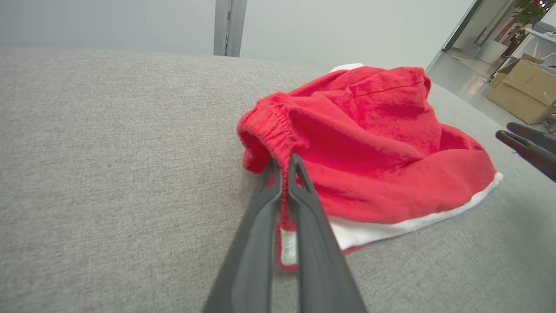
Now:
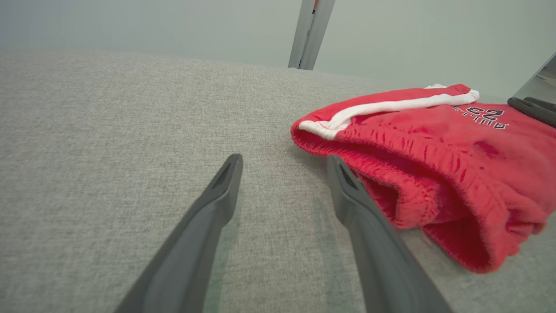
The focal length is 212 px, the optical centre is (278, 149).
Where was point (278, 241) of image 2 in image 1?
[141, 174]
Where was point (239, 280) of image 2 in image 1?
[103, 198]
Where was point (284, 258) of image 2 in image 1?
[143, 184]
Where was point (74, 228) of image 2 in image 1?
out of view
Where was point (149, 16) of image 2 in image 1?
[57, 11]
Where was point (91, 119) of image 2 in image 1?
out of view
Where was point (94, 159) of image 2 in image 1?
out of view
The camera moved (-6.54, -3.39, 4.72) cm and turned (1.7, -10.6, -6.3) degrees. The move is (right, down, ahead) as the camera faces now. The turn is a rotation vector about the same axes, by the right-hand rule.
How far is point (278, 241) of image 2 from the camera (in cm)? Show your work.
In image 1: (141, 174)
Lens distortion: small
With the camera's turn undone = (141, 174) rotated by (-1.7, 10.6, 6.3) degrees = (189, 166)
Parallax in x = 189 − 278 = -89 px
Pixels from centre = 189 − 278 = -89 px
Depth = (focal length × move right − pixels from centre × move ahead) / parallax = (212 × (-6.54) − (-89) × 4.72) / (-89) = (-1386.48 − (-420.08)) / (-89) = -966.4 / (-89) = 10.9 cm
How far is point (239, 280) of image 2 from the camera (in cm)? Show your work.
In image 1: (103, 198)
Lens distortion: too large to triangulate
Depth by eye ≈ 9.0 cm
